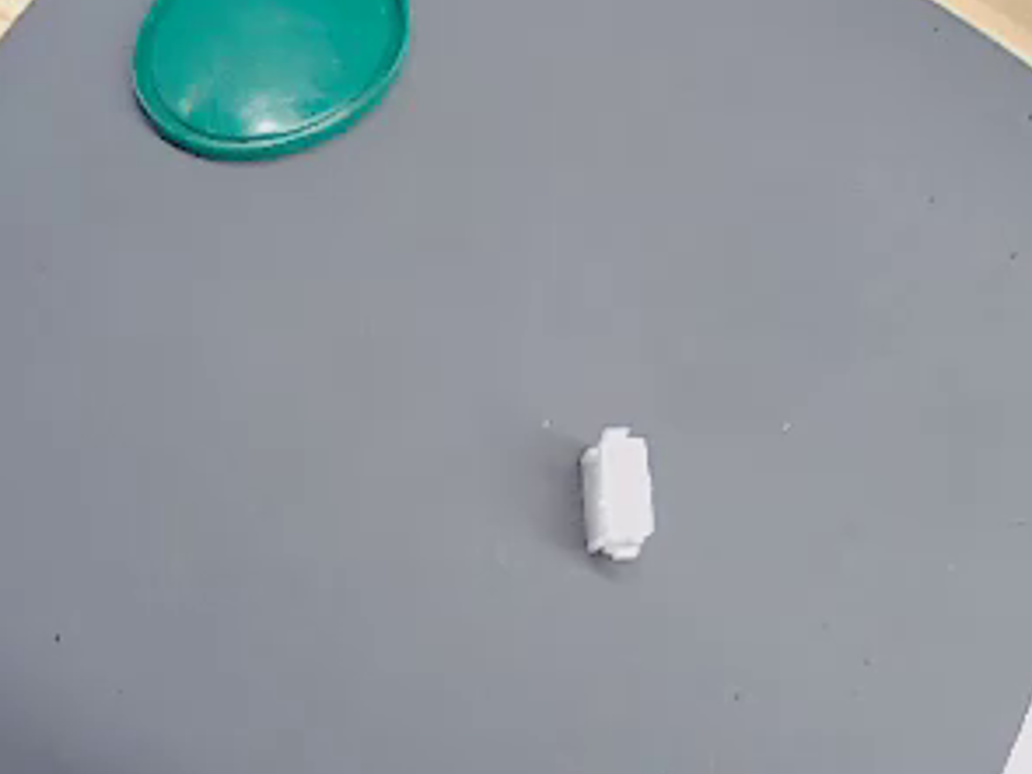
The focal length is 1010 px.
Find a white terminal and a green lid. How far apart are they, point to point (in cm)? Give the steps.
White terminal: pixel (617, 460), depth ≈ 22.9 cm
Green lid: pixel (274, 40), depth ≈ 27.4 cm
Gap across the image ≈ 15.4 cm
Depth gap = 27.4 − 22.9 = 4.5 cm
Total distance = √(gap across the image² + depth gap²) = √(15.4² + 4.5²) = 16.0 cm
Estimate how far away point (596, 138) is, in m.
0.279
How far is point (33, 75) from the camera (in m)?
0.265
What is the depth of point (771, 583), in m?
0.246
